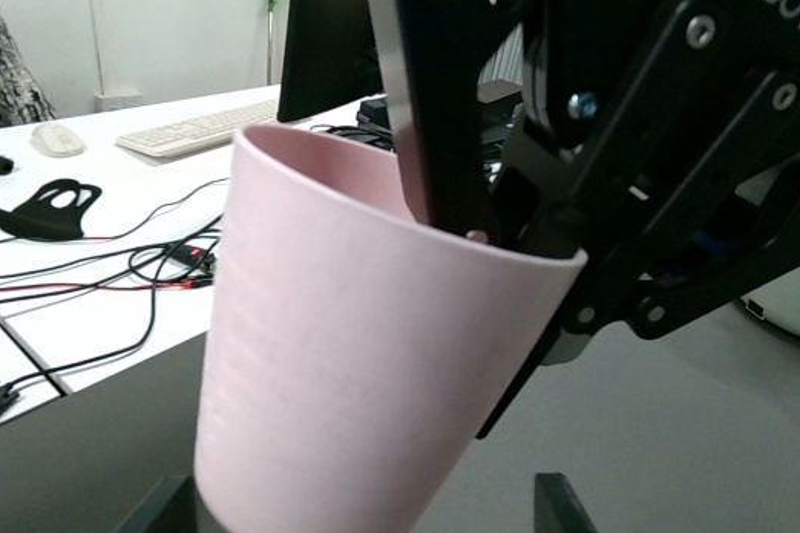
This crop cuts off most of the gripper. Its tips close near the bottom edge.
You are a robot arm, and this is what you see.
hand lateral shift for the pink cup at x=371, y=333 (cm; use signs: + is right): +0.4
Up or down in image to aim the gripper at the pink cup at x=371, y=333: up
